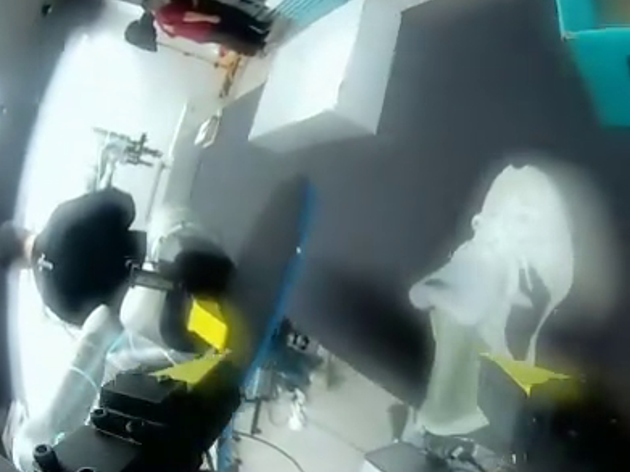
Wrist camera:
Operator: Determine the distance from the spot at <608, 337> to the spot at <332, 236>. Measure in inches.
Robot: 19.2 inches
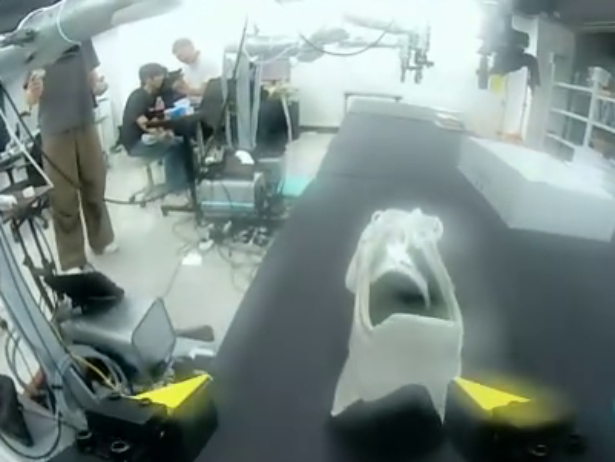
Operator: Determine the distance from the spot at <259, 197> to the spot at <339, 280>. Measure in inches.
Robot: 70.7 inches
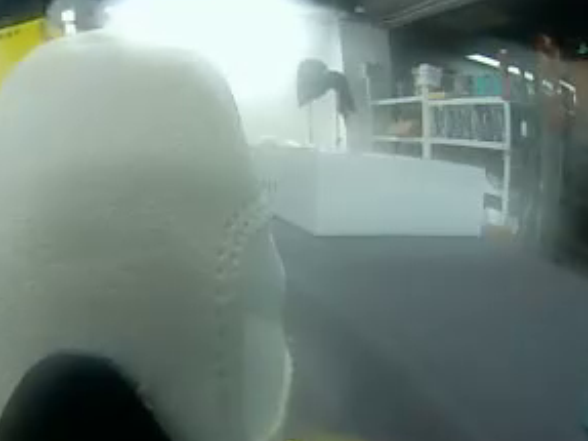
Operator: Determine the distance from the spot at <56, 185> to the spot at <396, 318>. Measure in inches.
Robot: 9.7 inches
